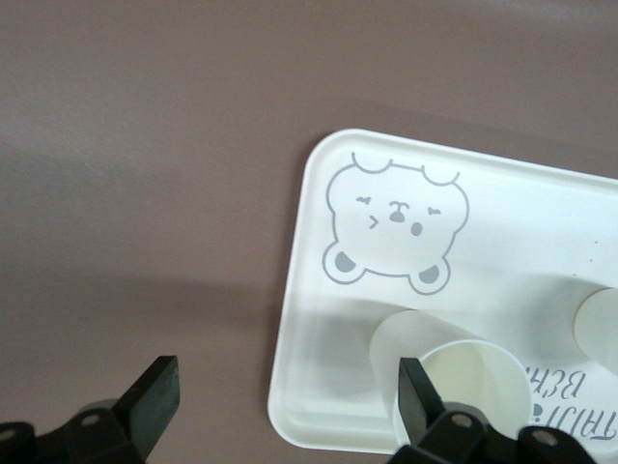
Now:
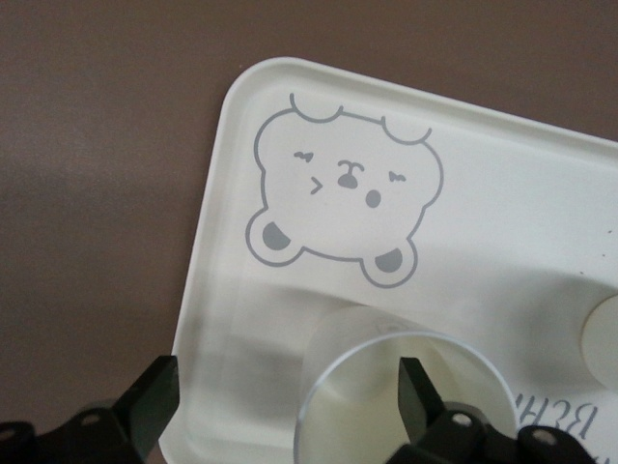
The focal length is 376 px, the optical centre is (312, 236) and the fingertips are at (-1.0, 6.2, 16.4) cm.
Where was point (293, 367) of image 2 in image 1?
[362, 357]
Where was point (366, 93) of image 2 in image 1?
[410, 149]
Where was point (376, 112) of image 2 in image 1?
[417, 162]
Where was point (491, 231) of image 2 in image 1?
[506, 247]
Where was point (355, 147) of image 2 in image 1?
[402, 190]
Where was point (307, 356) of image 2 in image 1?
[373, 349]
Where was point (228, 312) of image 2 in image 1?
[311, 320]
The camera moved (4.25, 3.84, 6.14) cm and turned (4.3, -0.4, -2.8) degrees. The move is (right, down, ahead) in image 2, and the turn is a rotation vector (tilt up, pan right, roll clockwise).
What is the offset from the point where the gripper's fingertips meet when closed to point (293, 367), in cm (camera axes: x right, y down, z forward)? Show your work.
Same point in image 1: (362, 357)
Lens distortion: small
With the camera's turn undone = (362, 357) rotated by (-4.3, 0.4, 2.8) degrees = (359, 392)
Disparity in x = 359 - 293 = 66 px
Pixels from centre = 359 - 312 = 47 px
Depth = (focal length · move right - pixels from centre · move ahead) / disparity = (376 · 4.25 - 47 · 6.14) / 66 = (1598 - 288.58) / 66 = 1309.42 / 66 = 19.8 cm
Right of the camera = (x - centre x) · depth / focal length = (293 - 312) · 19.8 / 376 = -1.0 cm
Down from the camera = (y - centre y) · depth / focal length = (367 - 236) · 19.8 / 376 = 6.9 cm
Offset = (right, down, depth) - fingertips = (-1.0, 6.9, 19.8) - (-1.0, 6.2, 16.4) = (0.0, 0.7, 3.4) cm
Between the fingers? no
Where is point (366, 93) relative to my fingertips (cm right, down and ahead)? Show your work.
Same point in image 1: (410, 149)
Lens distortion: small
With the camera's turn undone = (410, 149) rotated by (-4.3, 0.4, 2.8) degrees = (415, 183)
Disparity in y = 183 - 93 = 90 px
Pixels from centre = 183 - 236 = -53 px
Depth = (focal length · move down - pixels from centre · move ahead) / disparity = (376 · 3.84 - (-53) · 6.14) / 90 = (1443.84 - (-325.42)) / 90 = 1769.26 / 90 = 19.7 cm
Right of the camera = (x - centre x) · depth / focal length = (366 - 312) · 19.7 / 376 = 2.8 cm
Down from the camera = (y - centre y) · depth / focal length = (93 - 236) · 19.7 / 376 = -7.5 cm
Offset = (right, down, depth) - fingertips = (2.8, -7.5, 19.7) - (-1.0, 6.2, 16.4) = (3.8, -13.7, 3.3) cm
Between the fingers? no
